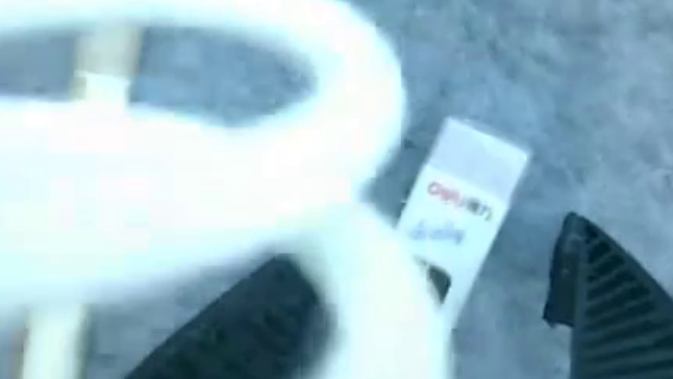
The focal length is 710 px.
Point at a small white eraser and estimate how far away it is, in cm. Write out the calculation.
Location: (455, 211)
Opposite edges: (408, 199), (493, 240)
Apparent size = sqrt((493 - 408)^2 + (240 - 199)^2) = 94 px
True size: about 1.6 cm
Depth = focal length * true size / apparent size = 710 * 1.6 / 94 = 12.1 cm
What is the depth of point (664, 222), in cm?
12.8
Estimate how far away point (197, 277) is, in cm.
14.2
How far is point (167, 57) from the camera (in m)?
0.141
